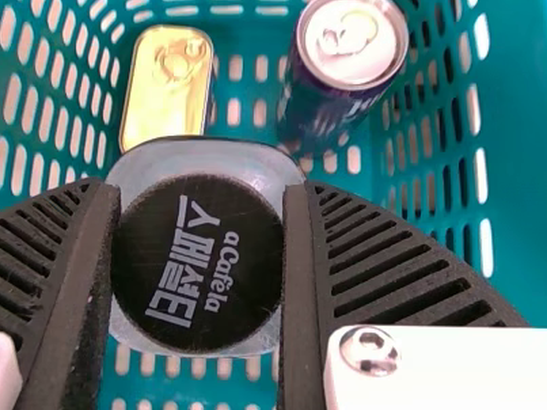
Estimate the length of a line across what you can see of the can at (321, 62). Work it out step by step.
Real size ≈ 5.3 cm
Edges: (292, 42), (377, 101)
Size in pixels = √((377 - 292)² + (101 - 42)²) = 103 px
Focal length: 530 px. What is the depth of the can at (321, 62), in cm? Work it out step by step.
Depth = focal length × real size / size in pixels = 530 × 5.3 / 103 = 27.3 cm
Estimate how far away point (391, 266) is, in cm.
9.3
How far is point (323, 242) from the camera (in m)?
0.100
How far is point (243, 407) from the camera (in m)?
0.366
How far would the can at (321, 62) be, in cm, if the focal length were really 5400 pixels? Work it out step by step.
Depth = focal length × real size / size in pixels = 5400 × 5.3 / 103 = 277.9 cm
